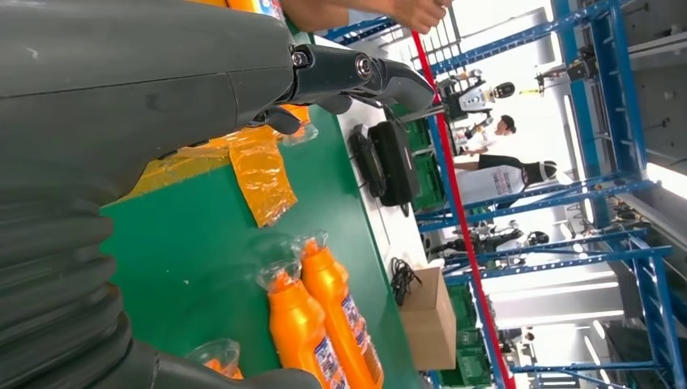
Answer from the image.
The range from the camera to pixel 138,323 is 12.9 inches.
